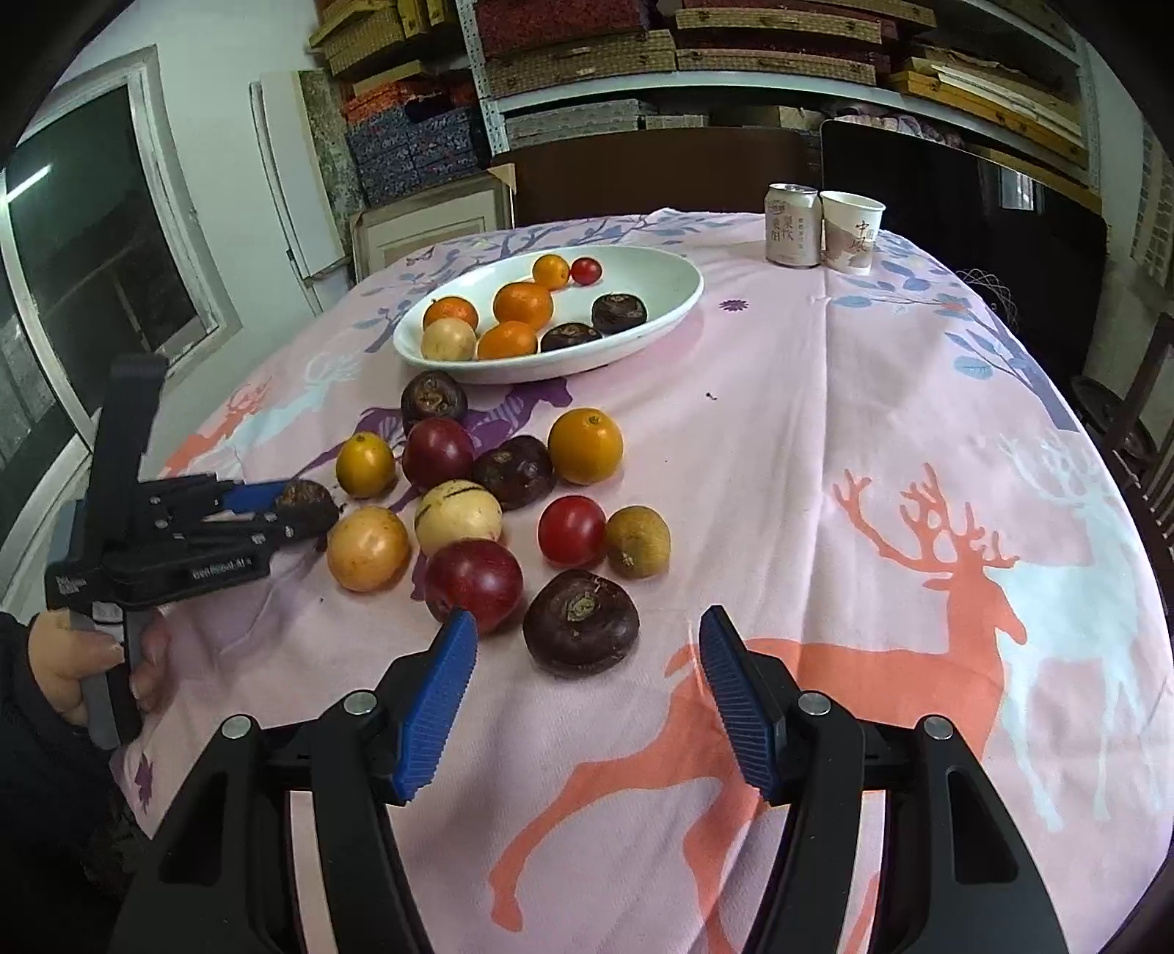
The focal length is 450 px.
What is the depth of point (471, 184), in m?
1.090
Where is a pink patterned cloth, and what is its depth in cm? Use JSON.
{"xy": [866, 472], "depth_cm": 20.1}
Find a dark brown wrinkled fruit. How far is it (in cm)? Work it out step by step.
Pixel: (580, 624)
Opposite edges: (541, 665), (619, 586)
Apparent span = sqrt((619 - 541)^2 + (665 - 586)^2) = 111 px
True span ≈ 4.1 cm
Depth = focal length * true span / apparent span = 450 * 4.1 / 111 = 16.6 cm
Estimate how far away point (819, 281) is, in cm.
37.3
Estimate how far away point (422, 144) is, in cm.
110.4
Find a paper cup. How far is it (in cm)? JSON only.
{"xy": [850, 216], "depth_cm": 33.5}
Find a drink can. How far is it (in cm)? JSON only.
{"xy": [792, 207], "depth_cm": 36.1}
